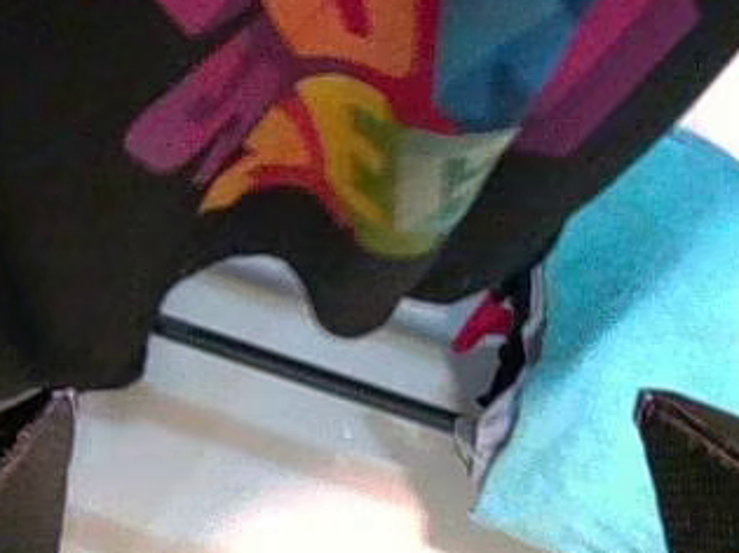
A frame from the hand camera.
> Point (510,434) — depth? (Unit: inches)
around 19.5 inches
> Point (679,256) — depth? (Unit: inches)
around 19.0 inches
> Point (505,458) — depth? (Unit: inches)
around 19.6 inches
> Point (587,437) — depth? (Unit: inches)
around 18.6 inches
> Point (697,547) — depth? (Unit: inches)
around 4.0 inches
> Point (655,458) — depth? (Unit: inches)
around 4.5 inches
